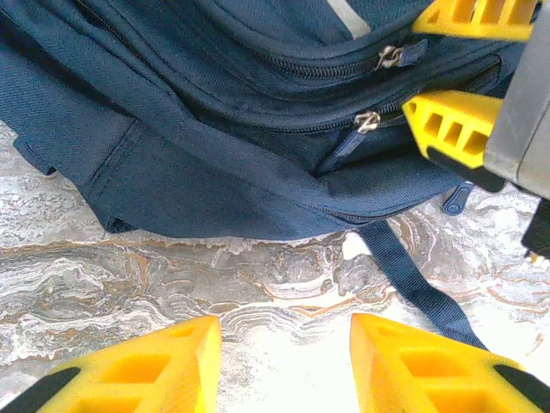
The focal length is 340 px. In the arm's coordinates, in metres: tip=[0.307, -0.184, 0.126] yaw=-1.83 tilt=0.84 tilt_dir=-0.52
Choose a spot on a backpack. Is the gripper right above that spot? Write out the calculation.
Backpack: at (199, 118)
Spot straight below the gripper: (225, 329)
Error right in the picture ≈ -0.026 m
Error up in the picture ≈ 0.098 m
Picture right, in the arm's axes = (cos(yaw), sin(yaw)) = (cos(-1.83), sin(-1.83)) = (-0.256, -0.967)
Picture up, in the arm's axes = (-sin(yaw), cos(yaw)) = (0.967, -0.256)
Move = error right * picture right + error up * picture up = -0.026 * (-0.256, -0.967) + 0.098 * (0.967, -0.256) = (0.101, 0.000) m
Goal = tip + move = (0.307, -0.184) + (0.101, 0.000) = (0.408, -0.184) m
Distance to move = sqrt(0.101^2 + 0.000^2) = 0.101 m
Lined up (within 0.02 m)? 0.101 >= 0.02, so no
